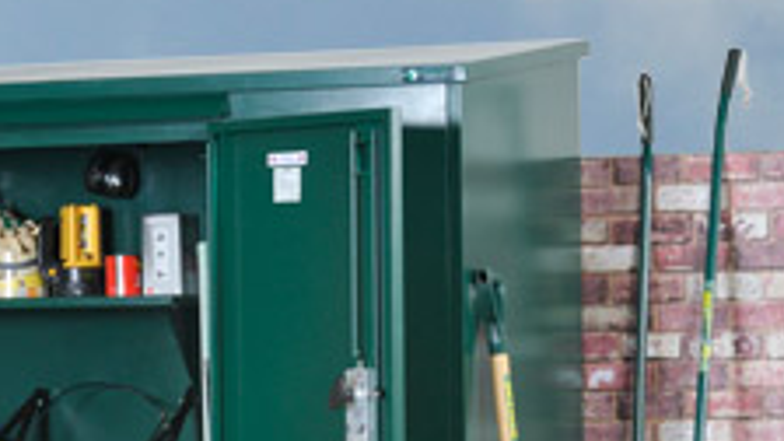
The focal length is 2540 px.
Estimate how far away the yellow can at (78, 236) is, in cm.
834.4
